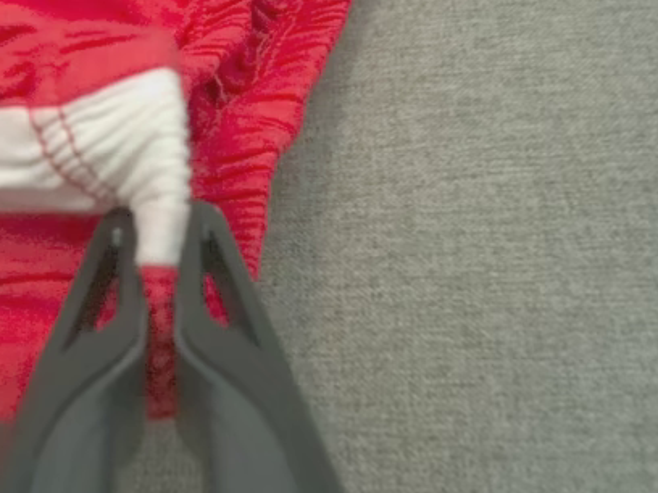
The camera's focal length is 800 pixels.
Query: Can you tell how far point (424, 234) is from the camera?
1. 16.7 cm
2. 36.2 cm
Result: 1. 16.7 cm
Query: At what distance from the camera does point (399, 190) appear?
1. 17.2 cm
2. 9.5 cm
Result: 1. 17.2 cm
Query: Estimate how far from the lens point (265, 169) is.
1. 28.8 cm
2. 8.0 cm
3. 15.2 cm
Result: 3. 15.2 cm
